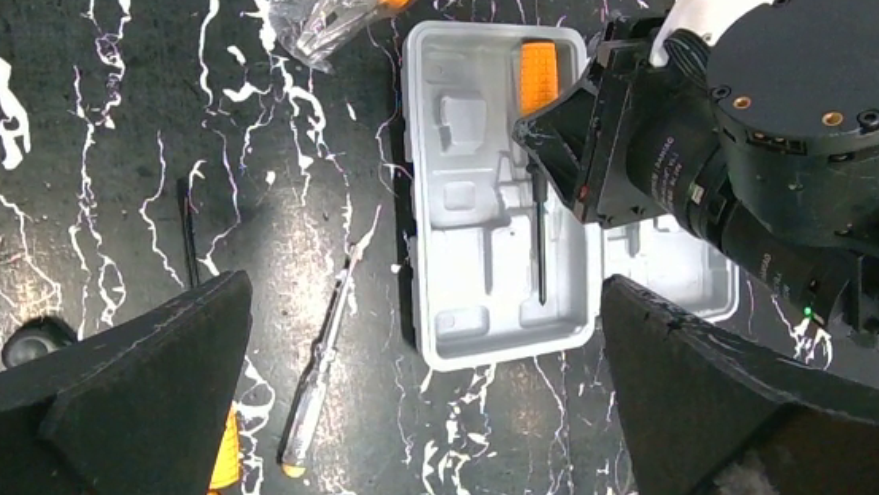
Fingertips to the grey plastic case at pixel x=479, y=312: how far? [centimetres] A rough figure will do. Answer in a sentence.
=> The gap from the gripper tips to the grey plastic case at pixel x=479, y=312 is around 24 centimetres.
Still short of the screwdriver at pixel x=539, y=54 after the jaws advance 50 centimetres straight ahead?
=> no
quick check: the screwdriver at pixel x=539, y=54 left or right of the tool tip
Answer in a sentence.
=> Relative to the gripper, the screwdriver at pixel x=539, y=54 is on the right.
